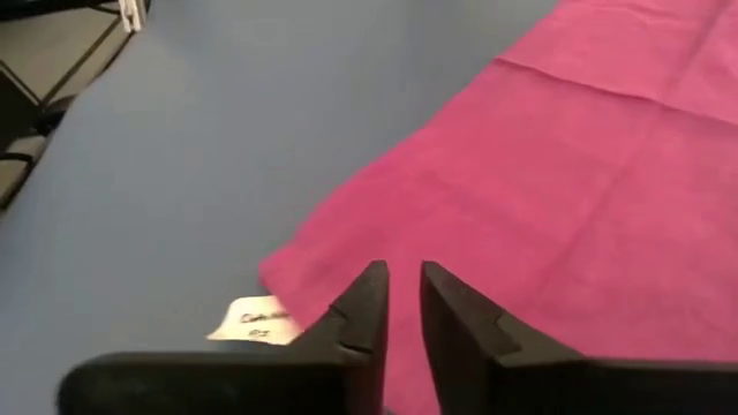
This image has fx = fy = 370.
In this image, the depth of the point at column 461, row 122 is roughly 9.7 inches.
In this image, the depth of the point at column 535, row 191 is roughly 7.9 inches.
In this image, the depth of the point at column 277, row 38 is roughly 14.2 inches.
In this image, the depth of the point at column 279, row 286 is roughly 7.4 inches.
In this image, the depth of the point at column 587, row 46 is roughly 11.0 inches.
